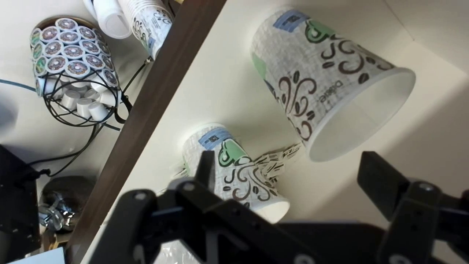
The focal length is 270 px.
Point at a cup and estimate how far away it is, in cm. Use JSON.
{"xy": [341, 91], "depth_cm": 16.1}
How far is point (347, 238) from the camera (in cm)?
8.8
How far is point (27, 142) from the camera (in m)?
0.953
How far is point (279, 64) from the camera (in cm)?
20.2
